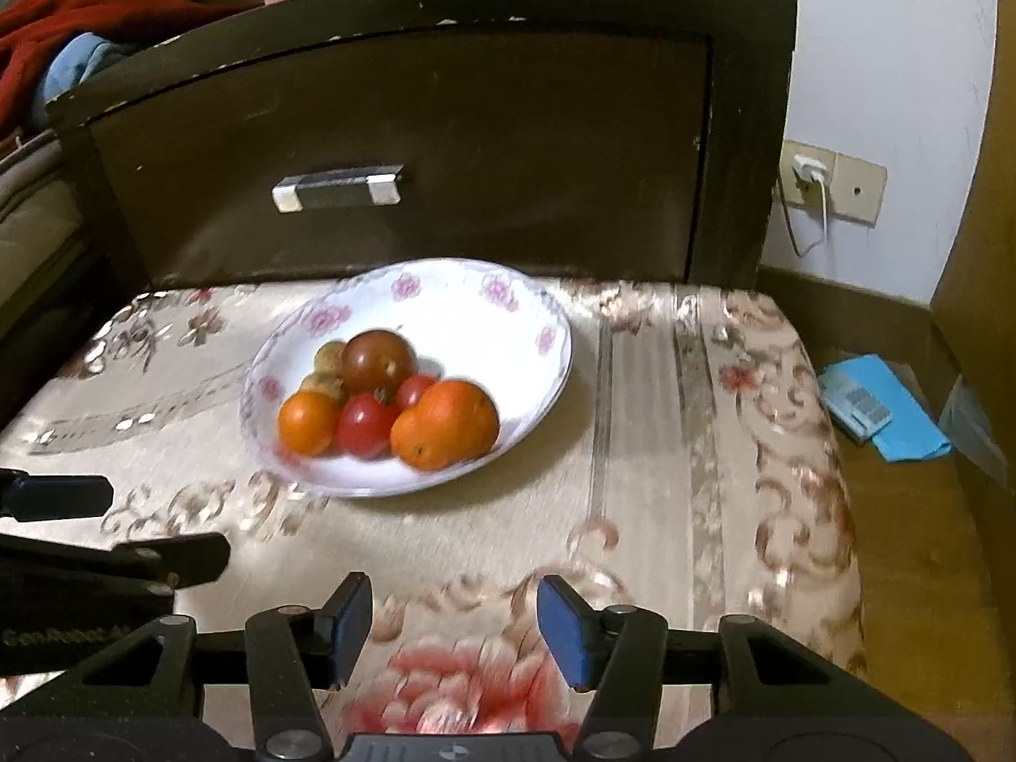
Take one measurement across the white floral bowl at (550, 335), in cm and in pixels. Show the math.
Actual size ≈ 17.9 cm
Edges: (242, 428), (570, 327)
Size in pixels = √((570 − 242)² + (428 − 327)²) = 343 px
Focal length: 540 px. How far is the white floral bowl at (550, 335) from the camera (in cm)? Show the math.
Distance from the camera = focal length × actual size / size in pixels = 540 × 17.9 / 343 = 28.2 cm
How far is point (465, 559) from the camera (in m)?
0.237
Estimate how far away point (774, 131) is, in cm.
22.2
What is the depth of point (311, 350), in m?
0.325
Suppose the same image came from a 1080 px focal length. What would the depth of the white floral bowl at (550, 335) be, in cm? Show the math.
Distance from the camera = focal length × actual size / size in pixels = 1080 × 17.9 / 343 = 56.4 cm
